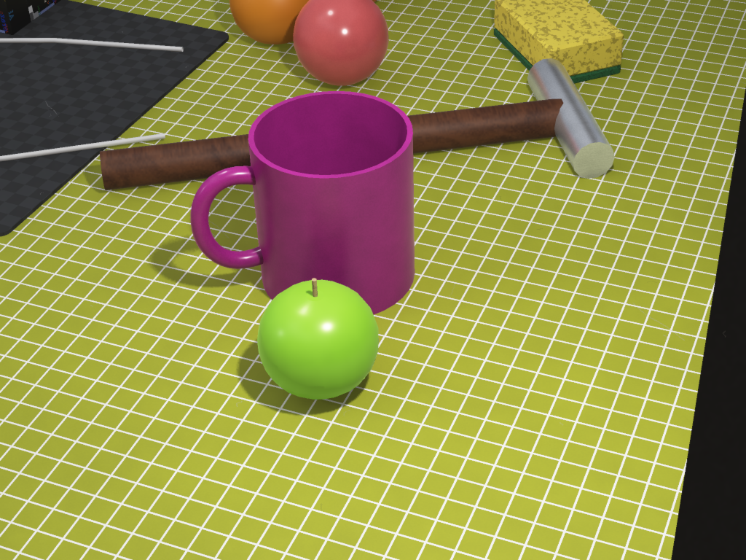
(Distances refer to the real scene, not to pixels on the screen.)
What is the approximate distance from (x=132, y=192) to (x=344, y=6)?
0.194 meters

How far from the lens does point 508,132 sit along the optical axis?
88.3 centimetres

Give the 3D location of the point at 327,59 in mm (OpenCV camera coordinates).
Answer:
(-31, -150, 926)

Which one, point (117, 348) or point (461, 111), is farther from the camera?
point (461, 111)

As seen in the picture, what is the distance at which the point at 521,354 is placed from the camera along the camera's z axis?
732 mm

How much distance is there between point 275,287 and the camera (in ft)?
2.509

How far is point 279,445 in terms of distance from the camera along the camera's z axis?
0.682 metres

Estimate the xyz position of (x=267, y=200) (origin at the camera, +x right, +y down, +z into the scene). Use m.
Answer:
(-0.056, -0.043, 0.728)

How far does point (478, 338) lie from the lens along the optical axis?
0.743 m

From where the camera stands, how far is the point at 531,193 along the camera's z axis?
852mm

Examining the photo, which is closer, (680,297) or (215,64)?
(680,297)

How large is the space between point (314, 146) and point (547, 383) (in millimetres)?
195

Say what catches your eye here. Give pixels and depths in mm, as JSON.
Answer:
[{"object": "hammer", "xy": [430, 135], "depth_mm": 875}, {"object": "ball", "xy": [341, 39], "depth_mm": 919}]

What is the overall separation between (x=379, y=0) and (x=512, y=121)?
0.237 meters

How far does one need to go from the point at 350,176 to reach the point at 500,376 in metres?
0.132

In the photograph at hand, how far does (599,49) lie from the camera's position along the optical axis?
0.948 metres

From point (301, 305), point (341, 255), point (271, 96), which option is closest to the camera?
point (301, 305)

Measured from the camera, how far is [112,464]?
0.676 m
